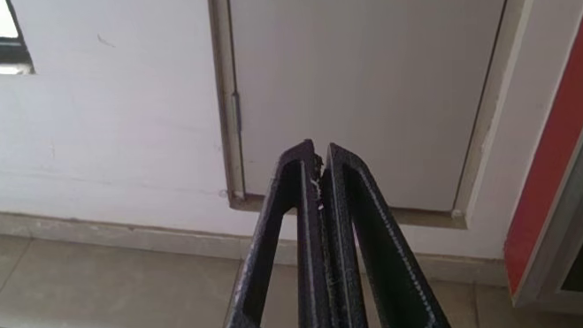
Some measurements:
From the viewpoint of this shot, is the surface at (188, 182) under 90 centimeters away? no
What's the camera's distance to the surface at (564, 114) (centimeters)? 103.8 centimeters
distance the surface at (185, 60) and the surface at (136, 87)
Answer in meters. 0.139 meters
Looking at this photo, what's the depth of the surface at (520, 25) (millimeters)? 1049 millimeters
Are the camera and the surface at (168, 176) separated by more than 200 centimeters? no
